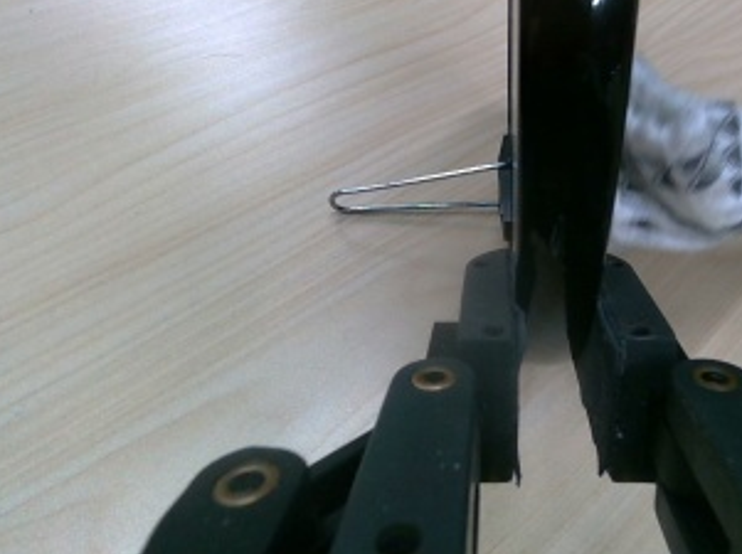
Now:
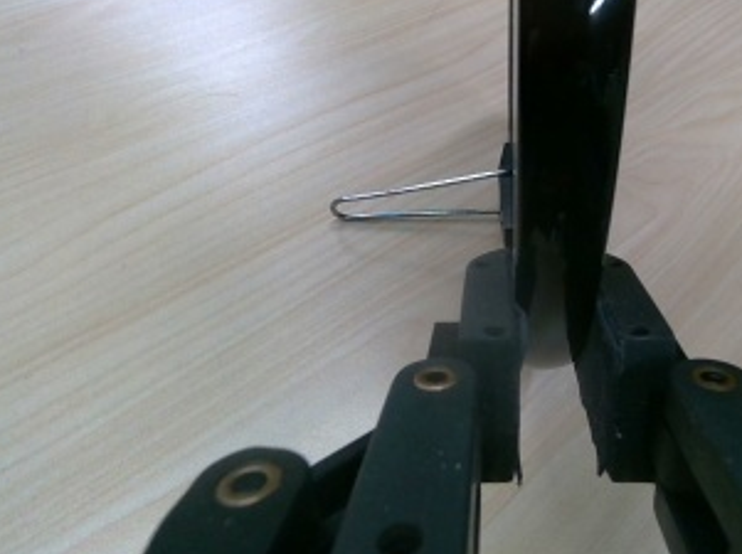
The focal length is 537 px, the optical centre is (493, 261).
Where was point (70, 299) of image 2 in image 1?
[87, 242]
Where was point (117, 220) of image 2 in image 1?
[128, 171]
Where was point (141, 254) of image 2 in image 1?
[152, 202]
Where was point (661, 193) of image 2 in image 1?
hidden
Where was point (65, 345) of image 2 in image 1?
[84, 283]
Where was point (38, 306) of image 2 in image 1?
[57, 248]
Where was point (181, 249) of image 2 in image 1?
[189, 198]
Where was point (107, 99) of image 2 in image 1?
[115, 58]
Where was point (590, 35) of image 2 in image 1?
on the gripper
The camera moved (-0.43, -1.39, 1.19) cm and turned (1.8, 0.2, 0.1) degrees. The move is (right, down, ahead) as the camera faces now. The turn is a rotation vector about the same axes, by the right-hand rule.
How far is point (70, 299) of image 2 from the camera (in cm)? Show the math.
Same point in image 1: (87, 242)
Lens distortion: small
Without the rotation = (87, 242) rotated by (-1.8, -0.2, -0.1) degrees = (84, 260)
Parallax in y = 260 - 299 = -39 px
Pixels from centre = 260 - 261 = -1 px
Depth = (focal length × move down - pixels from centre × move ahead) / parallax = (537 × (-1.39) - (-1) × 1.19) / (-39) = (-746.43 - (-1.19)) / (-39) = -745.24 / (-39) = 19.1 cm
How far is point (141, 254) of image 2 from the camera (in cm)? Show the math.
Same point in image 1: (152, 202)
Lens distortion: small
Without the rotation = (152, 202) rotated by (-1.8, -0.2, -0.1) degrees = (150, 220)
Parallax in y = 220 - 254 = -34 px
Pixels from centre = 220 - 261 = -41 px
Depth = (focal length × move down - pixels from centre × move ahead) / parallax = (537 × (-1.39) - (-41) × 1.19) / (-34) = (-746.43 - (-48.79)) / (-34) = -697.64 / (-34) = 20.5 cm
